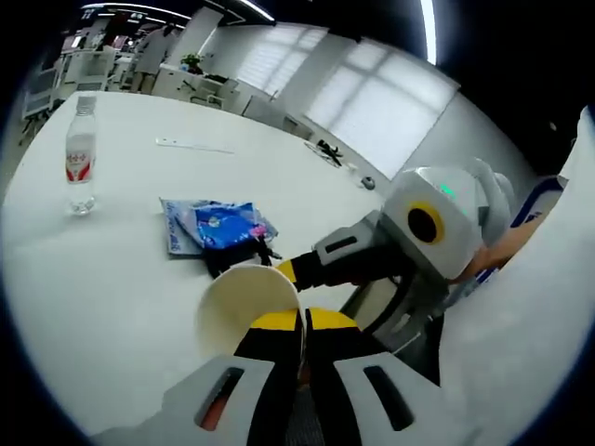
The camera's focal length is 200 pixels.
the surface at <435, 303>-to-surface at <221, 137> depth gap (centimetres) = 56.2
measured depth of the surface at <220, 144> (centimetres) = 62.2
nearer the camera, the surface at <303, 154> or the surface at <428, 163> = surface at <303, 154>
range to the surface at <405, 202> (centimetres) = 10.6
